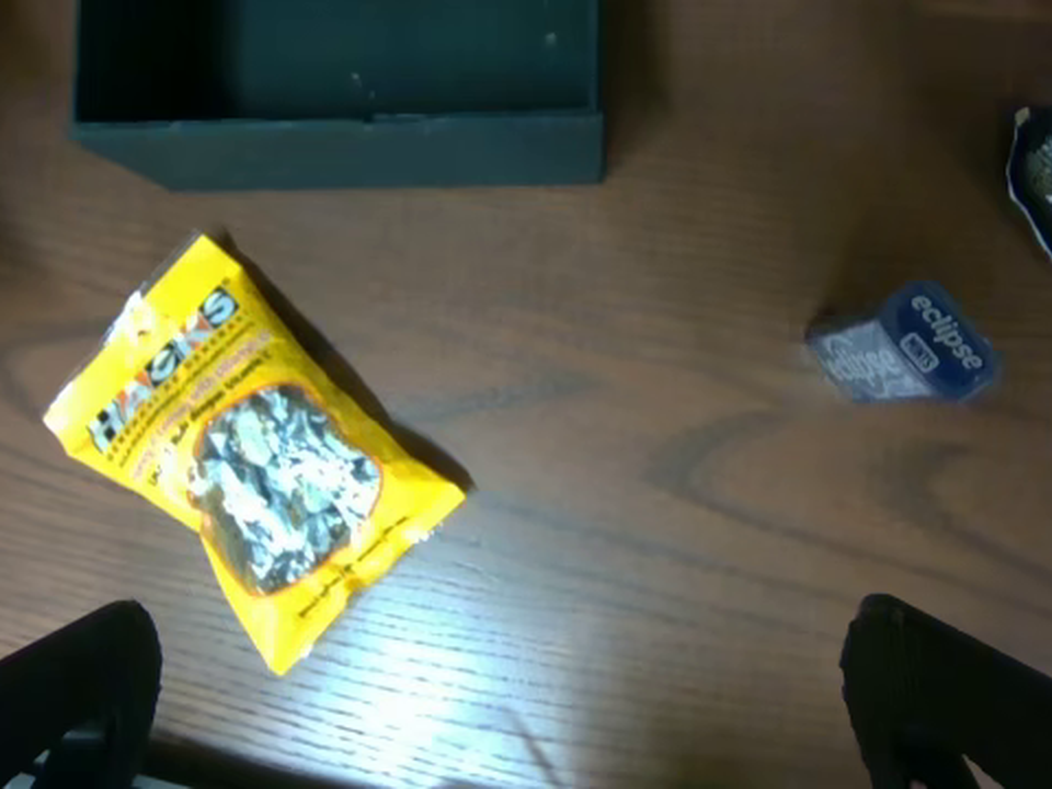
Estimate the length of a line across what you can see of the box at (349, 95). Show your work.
Real size ≈ 20.8 cm
Opposite edges: (75, 95), (597, 95)
Size in pixels = 597 - 75 = 522 px
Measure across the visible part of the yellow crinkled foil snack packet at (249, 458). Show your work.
Real size ≈ 16.4 cm
Opposite edges: (116, 321), (369, 583)
Size in pixels = √((369 - 116)² + (583 - 321)²) = 364 px
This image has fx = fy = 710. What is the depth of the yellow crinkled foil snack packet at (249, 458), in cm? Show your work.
Distance from the camera = focal length × real size / size in pixels = 710 × 16.4 / 364 = 32.0 cm
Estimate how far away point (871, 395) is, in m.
0.27
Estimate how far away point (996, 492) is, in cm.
29.0
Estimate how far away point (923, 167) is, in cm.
29.6
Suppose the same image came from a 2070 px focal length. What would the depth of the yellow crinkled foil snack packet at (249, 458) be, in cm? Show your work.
Distance from the camera = focal length × real size / size in pixels = 2070 × 16.4 / 364 = 93.3 cm
